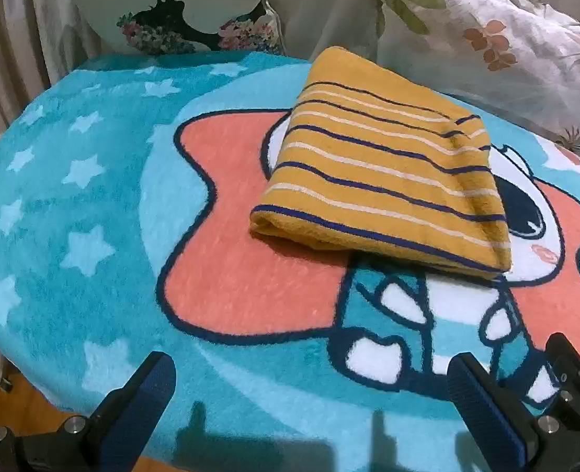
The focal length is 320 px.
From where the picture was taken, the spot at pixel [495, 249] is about 22 centimeters away.
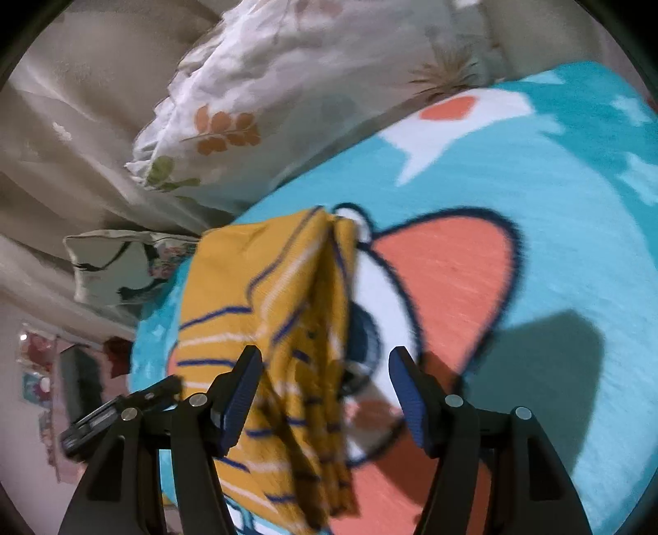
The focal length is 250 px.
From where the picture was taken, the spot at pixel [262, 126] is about 22 centimeters away.
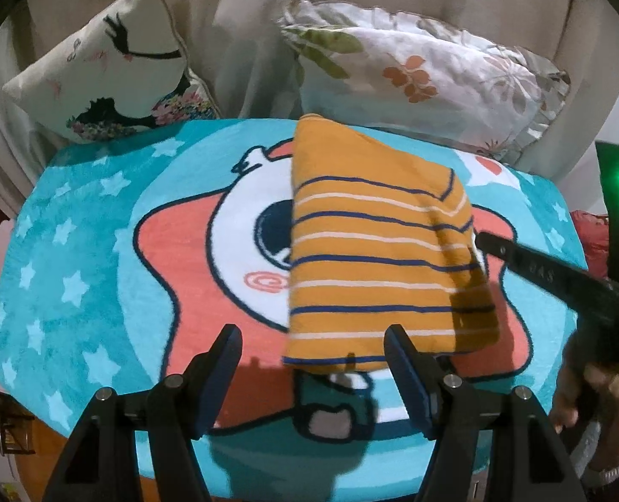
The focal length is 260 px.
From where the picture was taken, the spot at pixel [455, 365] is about 24 centimeters away.
